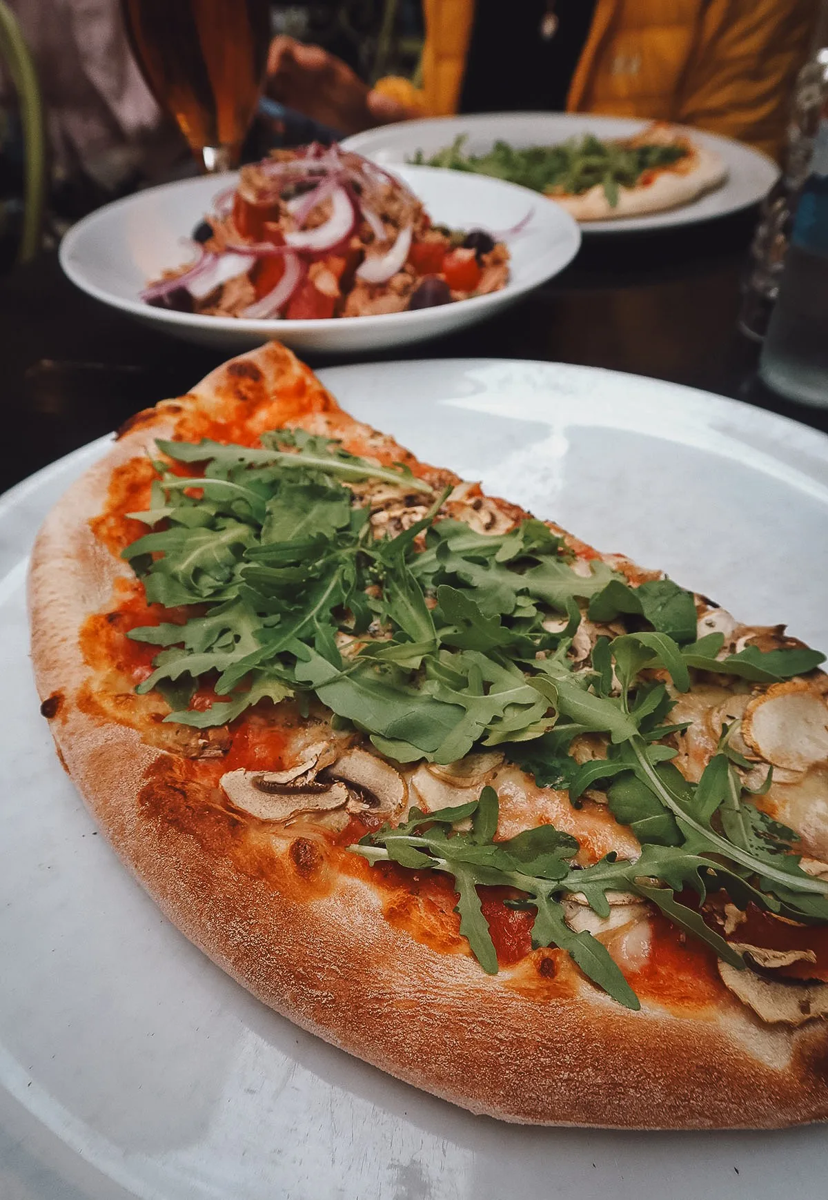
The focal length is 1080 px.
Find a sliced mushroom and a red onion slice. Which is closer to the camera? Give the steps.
Sliced mushroom: at (279, 800), depth ≈ 28.1 cm
Red onion slice: at (183, 277), depth ≈ 45.7 cm
Depths: 28.1 < 45.7
Closer: sliced mushroom
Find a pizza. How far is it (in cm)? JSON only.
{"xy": [602, 170], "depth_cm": 64.9}
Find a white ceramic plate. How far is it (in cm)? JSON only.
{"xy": [183, 206], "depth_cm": 52.3}
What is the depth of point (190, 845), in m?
0.274
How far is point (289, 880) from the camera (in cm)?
27.0
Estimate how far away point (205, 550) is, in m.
0.328
